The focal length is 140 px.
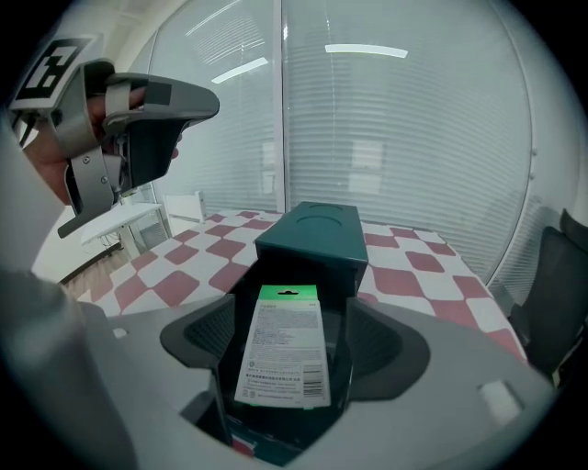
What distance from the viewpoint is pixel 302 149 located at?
397 millimetres

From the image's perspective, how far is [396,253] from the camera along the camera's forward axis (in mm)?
261

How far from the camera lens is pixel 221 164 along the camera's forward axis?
0.51m

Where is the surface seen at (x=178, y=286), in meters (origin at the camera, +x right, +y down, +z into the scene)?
(-0.189, 0.089, 0.182)

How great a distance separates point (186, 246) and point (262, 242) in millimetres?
240

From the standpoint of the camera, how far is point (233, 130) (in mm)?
428

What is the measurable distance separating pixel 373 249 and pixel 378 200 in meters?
0.20

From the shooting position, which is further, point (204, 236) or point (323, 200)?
point (323, 200)

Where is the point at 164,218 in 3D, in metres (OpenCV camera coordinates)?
(-0.942, -0.102, 0.802)

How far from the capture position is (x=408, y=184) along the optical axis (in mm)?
335

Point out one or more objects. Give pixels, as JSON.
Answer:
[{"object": "bandage box", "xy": [283, 354]}]

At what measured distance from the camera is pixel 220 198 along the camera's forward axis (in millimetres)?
587

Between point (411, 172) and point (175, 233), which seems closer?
point (411, 172)

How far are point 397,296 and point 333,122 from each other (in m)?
0.45

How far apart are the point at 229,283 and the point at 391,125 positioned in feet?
1.77

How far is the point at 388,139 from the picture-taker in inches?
11.96

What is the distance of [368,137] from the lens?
320 mm
